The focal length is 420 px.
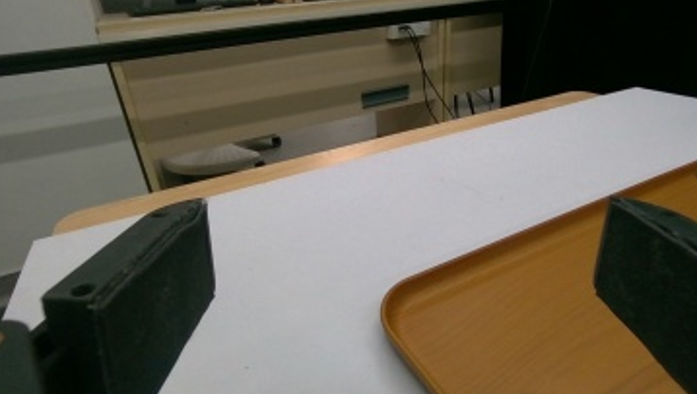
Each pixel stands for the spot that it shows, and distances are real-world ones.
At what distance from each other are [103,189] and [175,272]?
1.371 m

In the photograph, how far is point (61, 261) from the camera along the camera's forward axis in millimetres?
331

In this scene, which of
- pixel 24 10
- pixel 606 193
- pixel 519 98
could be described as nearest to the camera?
pixel 606 193

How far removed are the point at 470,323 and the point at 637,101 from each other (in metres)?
0.522

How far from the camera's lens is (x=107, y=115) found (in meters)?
1.201

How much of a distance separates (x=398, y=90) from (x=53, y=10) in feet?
3.567

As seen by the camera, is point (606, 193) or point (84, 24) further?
point (84, 24)

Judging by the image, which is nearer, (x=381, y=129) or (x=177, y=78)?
(x=177, y=78)

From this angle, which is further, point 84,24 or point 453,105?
point 453,105

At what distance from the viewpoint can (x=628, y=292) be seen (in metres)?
0.084

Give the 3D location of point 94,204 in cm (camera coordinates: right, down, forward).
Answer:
(-75.6, 2.3, 126.4)

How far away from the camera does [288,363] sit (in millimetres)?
225

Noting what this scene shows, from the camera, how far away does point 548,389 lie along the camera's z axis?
195mm

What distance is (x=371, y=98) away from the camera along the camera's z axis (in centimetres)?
157.8

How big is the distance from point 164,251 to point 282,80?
1400 mm

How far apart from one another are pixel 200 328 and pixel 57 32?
1.189 meters

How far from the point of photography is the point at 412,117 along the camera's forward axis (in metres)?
1.833

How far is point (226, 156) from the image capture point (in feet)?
6.098

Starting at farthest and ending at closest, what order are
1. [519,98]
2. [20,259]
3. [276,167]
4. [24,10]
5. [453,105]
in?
[453,105] → [519,98] → [20,259] → [24,10] → [276,167]

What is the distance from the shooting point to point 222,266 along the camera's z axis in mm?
308

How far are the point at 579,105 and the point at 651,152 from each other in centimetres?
18.0

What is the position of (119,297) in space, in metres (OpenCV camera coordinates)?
(-0.033, 0.014, 0.061)

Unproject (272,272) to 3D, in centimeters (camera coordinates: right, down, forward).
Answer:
(-5.3, 5.3, 29.8)
